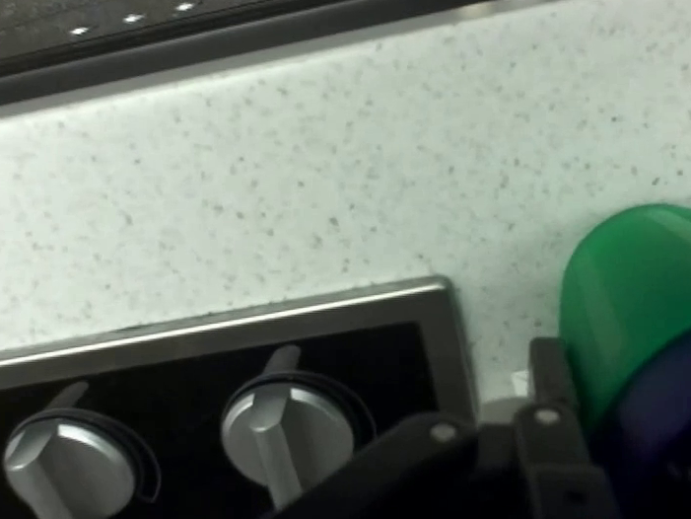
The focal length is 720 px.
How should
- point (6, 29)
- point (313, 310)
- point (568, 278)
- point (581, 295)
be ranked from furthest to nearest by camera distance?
point (6, 29)
point (313, 310)
point (568, 278)
point (581, 295)

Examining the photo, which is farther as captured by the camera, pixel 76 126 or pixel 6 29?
pixel 6 29

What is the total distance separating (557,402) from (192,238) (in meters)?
0.125

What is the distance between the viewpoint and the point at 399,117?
0.192m

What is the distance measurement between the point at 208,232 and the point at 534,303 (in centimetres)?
9.8

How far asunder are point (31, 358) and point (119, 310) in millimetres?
33

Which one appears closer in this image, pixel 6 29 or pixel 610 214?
pixel 610 214

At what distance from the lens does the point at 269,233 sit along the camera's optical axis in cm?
21.2

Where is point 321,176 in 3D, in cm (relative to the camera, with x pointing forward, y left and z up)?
(20.2, 0.6, 2.3)

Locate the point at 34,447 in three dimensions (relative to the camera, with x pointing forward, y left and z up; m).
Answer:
(0.237, 0.096, -0.059)

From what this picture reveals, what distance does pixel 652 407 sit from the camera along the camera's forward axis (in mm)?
118

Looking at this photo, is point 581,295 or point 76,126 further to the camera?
point 76,126

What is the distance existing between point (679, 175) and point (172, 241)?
0.144 meters

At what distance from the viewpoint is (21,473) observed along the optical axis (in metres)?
0.232

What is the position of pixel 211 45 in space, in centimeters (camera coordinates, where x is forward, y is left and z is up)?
(19.3, 3.3, 5.4)

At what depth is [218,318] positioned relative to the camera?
22.5 cm

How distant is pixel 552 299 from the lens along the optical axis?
0.688ft

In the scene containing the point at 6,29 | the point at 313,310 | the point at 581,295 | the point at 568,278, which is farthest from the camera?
the point at 6,29

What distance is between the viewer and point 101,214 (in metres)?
0.217

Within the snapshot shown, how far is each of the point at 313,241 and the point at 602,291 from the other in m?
0.087

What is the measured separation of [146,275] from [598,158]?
0.135 metres

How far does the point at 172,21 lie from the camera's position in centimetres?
19.7

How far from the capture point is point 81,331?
236 mm
